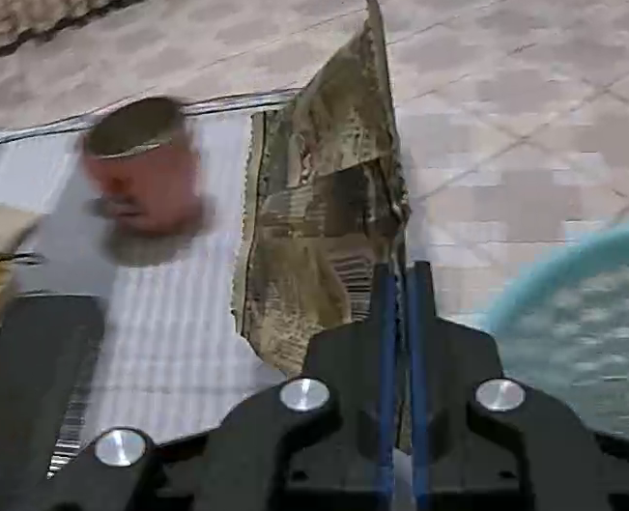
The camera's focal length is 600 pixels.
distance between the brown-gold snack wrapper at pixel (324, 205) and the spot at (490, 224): 93.2 cm
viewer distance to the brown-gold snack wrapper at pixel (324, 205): 14.7 cm
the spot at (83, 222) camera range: 41.1 cm
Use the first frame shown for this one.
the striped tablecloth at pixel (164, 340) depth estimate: 32.2 cm
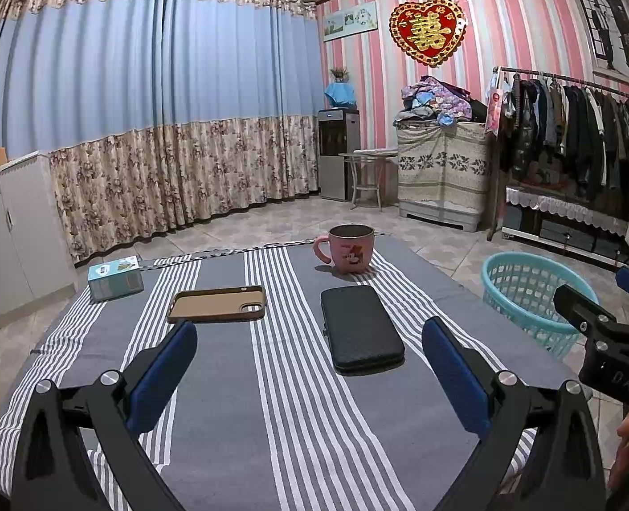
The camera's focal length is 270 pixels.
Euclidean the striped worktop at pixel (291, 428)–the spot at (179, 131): 244.9 cm
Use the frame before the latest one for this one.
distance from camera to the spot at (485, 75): 141.1 cm
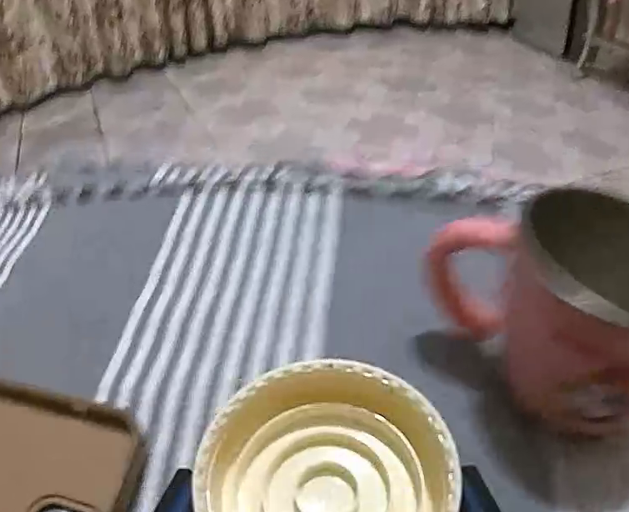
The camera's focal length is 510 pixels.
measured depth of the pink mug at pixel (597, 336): 12.9 cm
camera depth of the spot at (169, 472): 16.2 cm
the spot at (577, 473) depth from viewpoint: 15.4 cm
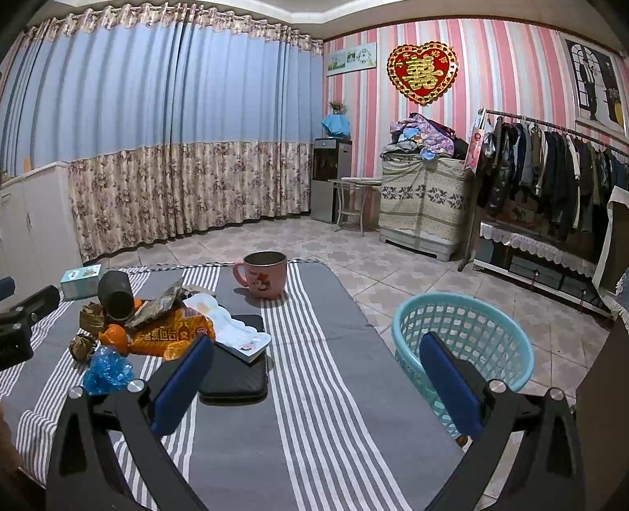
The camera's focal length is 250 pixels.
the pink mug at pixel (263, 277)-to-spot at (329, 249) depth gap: 169.6 cm
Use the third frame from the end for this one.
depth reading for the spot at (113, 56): 130.1 cm
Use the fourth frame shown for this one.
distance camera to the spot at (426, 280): 158.9 cm
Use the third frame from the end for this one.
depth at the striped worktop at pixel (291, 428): 20.6 cm
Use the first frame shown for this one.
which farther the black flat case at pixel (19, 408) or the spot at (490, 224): The spot at (490, 224)
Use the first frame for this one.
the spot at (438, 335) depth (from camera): 10.1 cm
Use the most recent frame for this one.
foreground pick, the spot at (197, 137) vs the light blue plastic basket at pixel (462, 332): The light blue plastic basket at pixel (462, 332)
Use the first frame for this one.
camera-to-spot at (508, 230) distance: 100.3 cm
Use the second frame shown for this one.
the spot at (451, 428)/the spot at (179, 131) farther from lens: The spot at (179, 131)
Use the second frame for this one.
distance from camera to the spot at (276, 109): 259.4 cm
